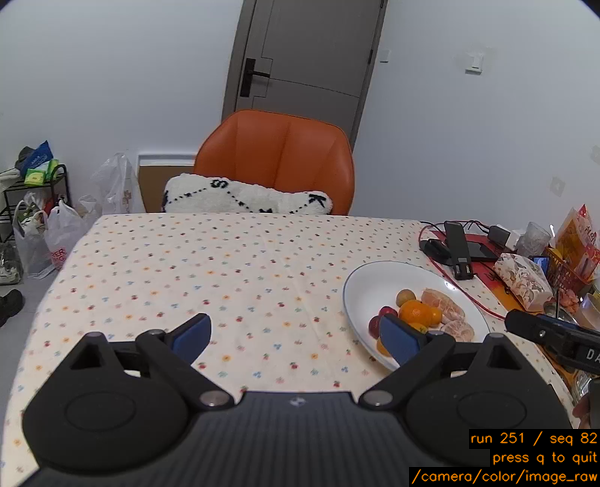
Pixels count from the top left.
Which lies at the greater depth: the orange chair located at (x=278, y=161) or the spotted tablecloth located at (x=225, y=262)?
the orange chair
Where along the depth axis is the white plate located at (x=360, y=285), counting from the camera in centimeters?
34.9 centimetres
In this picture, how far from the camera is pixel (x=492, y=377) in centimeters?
5.8 centimetres
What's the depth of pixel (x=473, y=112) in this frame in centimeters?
90.2 centimetres
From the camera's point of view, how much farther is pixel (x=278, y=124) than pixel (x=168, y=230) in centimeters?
39.1 centimetres
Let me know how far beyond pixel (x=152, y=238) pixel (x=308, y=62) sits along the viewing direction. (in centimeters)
101.3 centimetres
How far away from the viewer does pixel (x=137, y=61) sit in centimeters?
109.8 centimetres
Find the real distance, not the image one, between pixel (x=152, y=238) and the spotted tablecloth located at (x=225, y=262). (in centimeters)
13.1 centimetres
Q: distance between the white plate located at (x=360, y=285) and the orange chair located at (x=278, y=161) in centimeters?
60.1 centimetres
